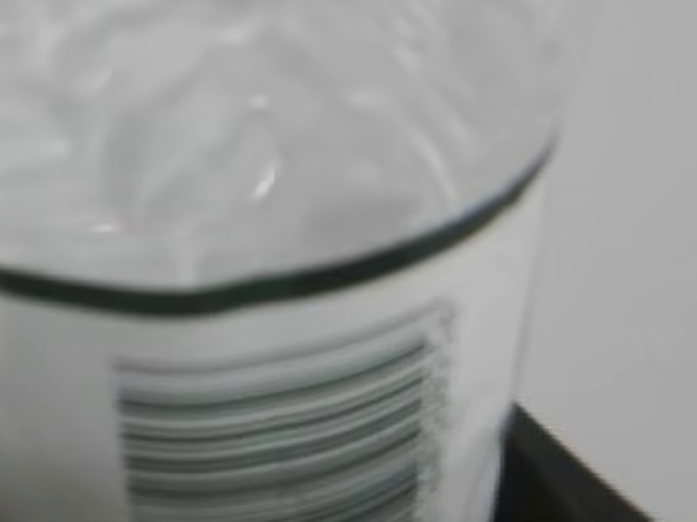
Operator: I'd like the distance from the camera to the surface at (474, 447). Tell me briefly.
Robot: Maybe 10.5 cm.
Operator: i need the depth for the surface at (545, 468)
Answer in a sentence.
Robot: The camera is 9.9 cm from the surface at (545, 468).
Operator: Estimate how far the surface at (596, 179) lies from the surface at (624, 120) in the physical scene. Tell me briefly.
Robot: Close to 1.9 cm.
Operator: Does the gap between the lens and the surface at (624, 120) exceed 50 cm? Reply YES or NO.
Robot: NO
